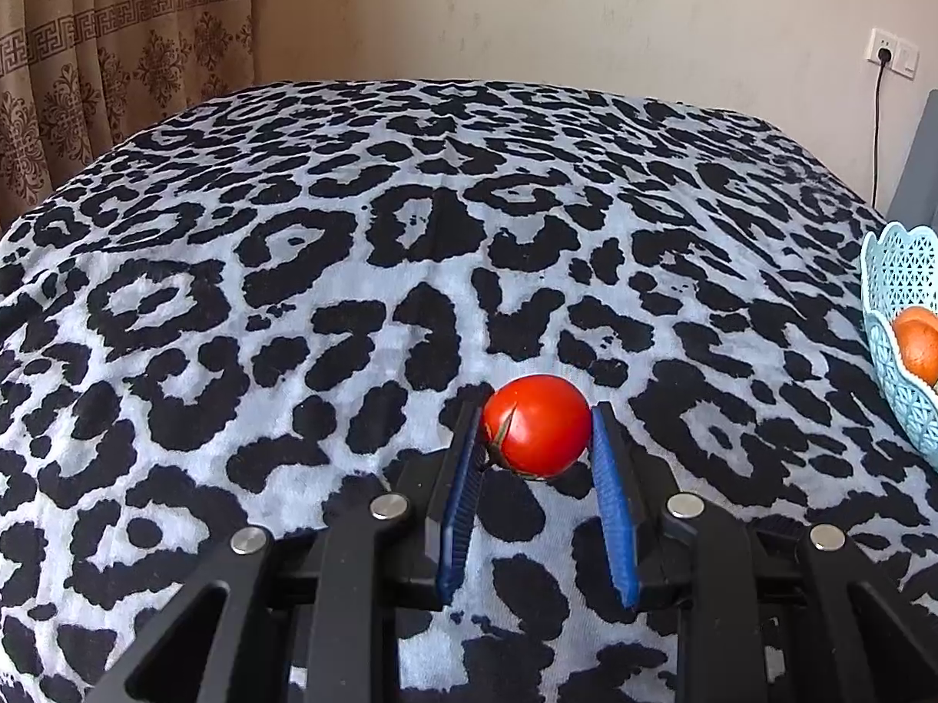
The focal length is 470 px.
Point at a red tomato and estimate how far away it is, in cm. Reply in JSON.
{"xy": [539, 420], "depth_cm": 10.9}
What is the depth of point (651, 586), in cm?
6.4
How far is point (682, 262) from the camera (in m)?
0.26
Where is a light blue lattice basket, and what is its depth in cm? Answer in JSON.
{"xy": [906, 268], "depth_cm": 24.1}
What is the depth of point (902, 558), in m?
0.13
